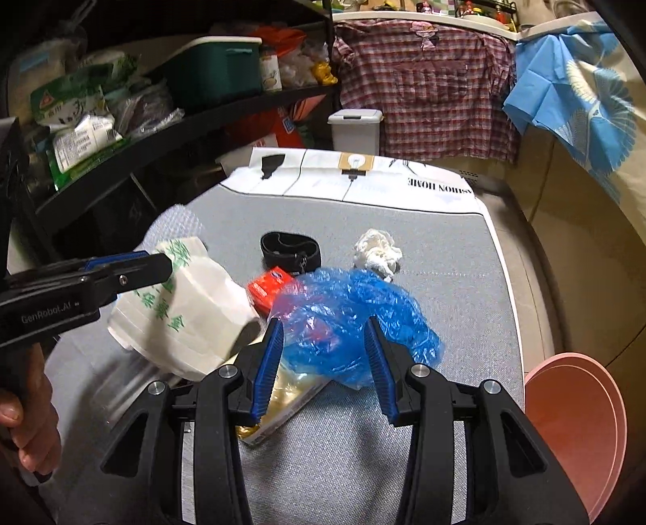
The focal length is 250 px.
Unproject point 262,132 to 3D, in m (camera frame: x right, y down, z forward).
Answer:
(-0.184, -0.403, 0.665)

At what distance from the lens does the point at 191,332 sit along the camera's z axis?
0.485ft

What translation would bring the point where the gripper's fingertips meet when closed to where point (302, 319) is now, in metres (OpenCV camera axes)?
(-0.013, -0.005, 0.011)

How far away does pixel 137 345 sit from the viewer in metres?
0.135

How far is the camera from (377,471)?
4.30 inches

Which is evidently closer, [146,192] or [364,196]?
[364,196]

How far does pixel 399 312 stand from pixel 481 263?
0.146 meters

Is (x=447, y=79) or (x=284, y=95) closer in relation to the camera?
(x=284, y=95)

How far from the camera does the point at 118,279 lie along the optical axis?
0.333 feet

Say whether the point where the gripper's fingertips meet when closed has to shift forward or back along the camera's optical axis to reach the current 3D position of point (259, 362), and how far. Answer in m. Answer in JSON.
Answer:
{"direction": "back", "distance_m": 0.042}

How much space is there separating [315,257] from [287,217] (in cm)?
11.8

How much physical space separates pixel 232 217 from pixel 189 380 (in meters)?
0.246

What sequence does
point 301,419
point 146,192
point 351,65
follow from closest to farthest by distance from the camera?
point 301,419 < point 146,192 < point 351,65

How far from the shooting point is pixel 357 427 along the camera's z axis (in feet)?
0.442

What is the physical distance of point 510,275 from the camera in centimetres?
61.6

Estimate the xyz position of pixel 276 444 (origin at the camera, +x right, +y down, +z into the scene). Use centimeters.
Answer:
(-3.1, 11.7, 13.0)

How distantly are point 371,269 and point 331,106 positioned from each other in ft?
3.336

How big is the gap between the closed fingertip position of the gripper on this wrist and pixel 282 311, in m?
0.039

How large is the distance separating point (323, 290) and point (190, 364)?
0.360 feet

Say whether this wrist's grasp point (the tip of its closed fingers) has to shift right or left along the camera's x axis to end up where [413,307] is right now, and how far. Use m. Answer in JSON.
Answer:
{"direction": "right", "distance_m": 0.056}

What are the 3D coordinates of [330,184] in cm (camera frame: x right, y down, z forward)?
(1.3, -12.9, 38.5)

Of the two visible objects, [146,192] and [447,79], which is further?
[447,79]

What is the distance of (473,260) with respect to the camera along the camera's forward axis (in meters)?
0.227

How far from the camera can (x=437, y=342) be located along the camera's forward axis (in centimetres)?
14.2

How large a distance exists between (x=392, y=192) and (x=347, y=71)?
2.874ft

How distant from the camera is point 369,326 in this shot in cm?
11.5

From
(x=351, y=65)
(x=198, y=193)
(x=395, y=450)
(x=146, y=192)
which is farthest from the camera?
(x=351, y=65)
